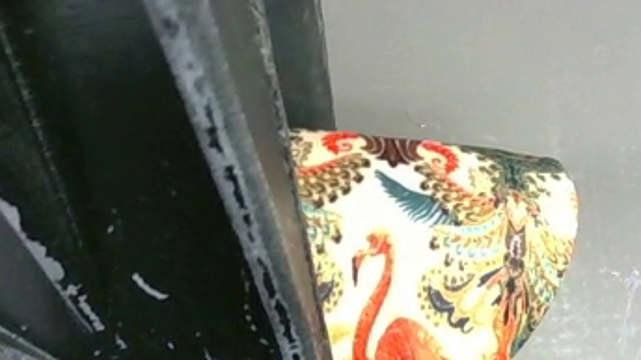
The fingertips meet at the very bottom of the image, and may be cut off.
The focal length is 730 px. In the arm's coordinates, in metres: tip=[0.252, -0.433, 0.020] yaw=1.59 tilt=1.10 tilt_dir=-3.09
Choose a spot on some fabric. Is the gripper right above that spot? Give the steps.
Fabric: pixel (444, 245)
Where the gripper would land: (327, 344)
Offset right in the image ≈ 0.018 m
Offset up in the image ≈ 0.006 m
Image right, in the arm's axes = (cos(yaw), sin(yaw)) = (cos(1.59), sin(1.59)) = (-0.019, 1.000)
Image up, in the arm's axes = (-sin(yaw), cos(yaw)) = (-1.000, -0.019)
Move = offset right × image right + offset up × image up = 0.018 × (-0.019, 1.000) + 0.006 × (-1.000, -0.019) = (-0.006, 0.018) m
Goal = tip + move = (0.252, -0.433) + (-0.006, 0.018) = (0.246, -0.415) m
Length of the move = √((-0.006)² + 0.018²) = 0.019 m
Lined up (within 0.02 m)? 0.019 < 0.02, so yes
